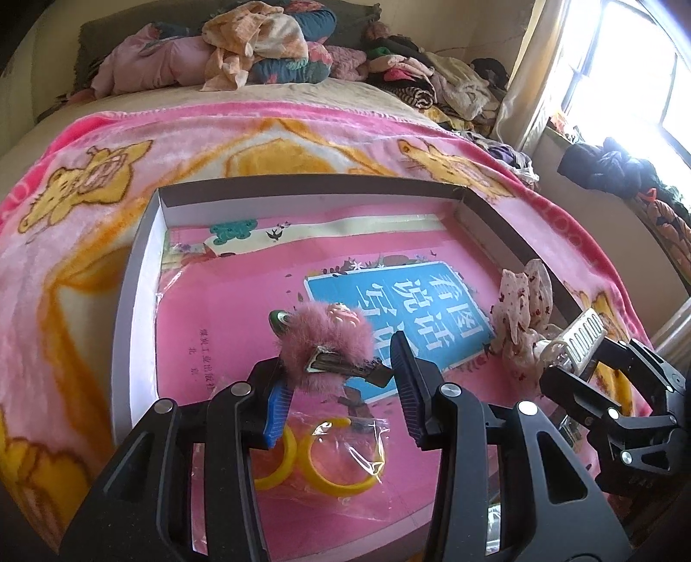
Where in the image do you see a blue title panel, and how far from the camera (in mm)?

<396, 306>, 167 mm

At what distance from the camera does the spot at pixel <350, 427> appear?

107 mm

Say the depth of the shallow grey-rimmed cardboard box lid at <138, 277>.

109 mm

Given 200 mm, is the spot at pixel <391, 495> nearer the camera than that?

Yes

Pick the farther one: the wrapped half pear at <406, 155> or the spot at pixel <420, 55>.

Not visible

